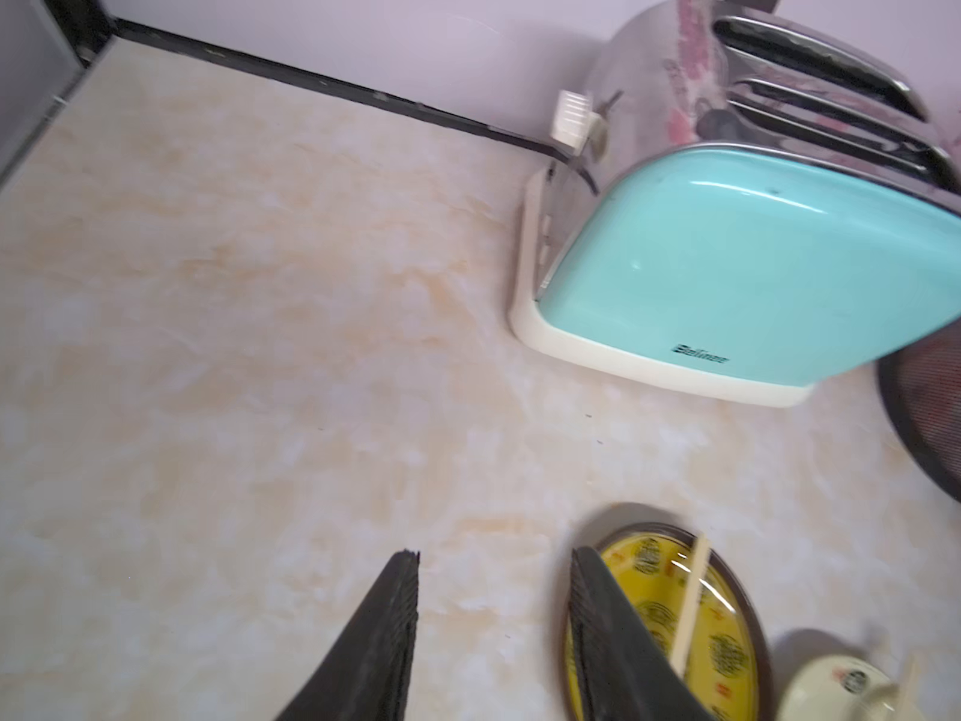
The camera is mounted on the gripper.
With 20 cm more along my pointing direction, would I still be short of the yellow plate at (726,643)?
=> No
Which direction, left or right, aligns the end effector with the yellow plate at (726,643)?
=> That's right.
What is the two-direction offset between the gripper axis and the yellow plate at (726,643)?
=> It's 16.2 cm to the right and 20.8 cm down in the gripper's frame.
